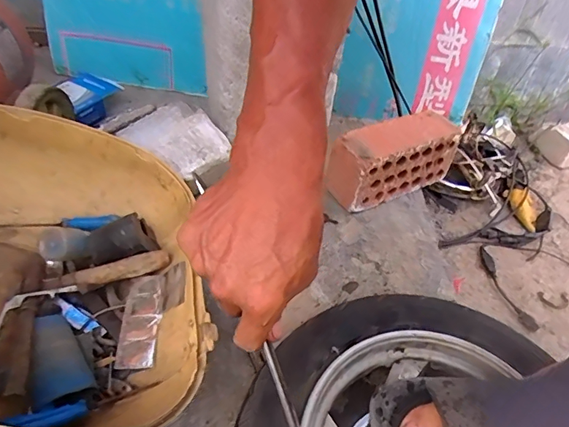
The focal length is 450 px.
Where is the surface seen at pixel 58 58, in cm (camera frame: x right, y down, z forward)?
(-47.7, -32.9, 98.7)

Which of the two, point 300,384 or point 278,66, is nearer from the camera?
point 278,66

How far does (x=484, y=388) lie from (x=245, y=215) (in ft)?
0.91

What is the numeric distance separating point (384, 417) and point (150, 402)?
24.0 centimetres

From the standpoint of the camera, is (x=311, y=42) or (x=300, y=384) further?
(x=300, y=384)

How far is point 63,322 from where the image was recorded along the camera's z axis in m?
0.51

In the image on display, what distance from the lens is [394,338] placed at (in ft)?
1.64

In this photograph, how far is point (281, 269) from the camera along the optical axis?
294mm

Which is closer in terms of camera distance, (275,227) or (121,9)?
(275,227)

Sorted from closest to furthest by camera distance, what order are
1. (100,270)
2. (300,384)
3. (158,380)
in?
(300,384) → (158,380) → (100,270)

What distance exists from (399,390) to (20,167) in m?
0.52

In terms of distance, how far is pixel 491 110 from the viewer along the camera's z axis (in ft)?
5.56

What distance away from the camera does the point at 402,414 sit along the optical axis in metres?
0.41

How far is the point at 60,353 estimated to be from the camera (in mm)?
479

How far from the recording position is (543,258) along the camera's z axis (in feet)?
4.17

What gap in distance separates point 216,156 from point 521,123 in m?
1.49

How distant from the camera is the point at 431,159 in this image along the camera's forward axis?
794 mm

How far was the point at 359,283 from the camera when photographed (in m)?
0.67

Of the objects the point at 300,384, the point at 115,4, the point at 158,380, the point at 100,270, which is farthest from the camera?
the point at 115,4

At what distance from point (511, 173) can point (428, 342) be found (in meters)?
1.14

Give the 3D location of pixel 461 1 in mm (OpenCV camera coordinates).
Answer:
(349, -417, 875)

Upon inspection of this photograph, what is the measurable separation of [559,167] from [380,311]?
139.0 centimetres

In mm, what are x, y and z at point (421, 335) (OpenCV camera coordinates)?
(155, 137, 503)
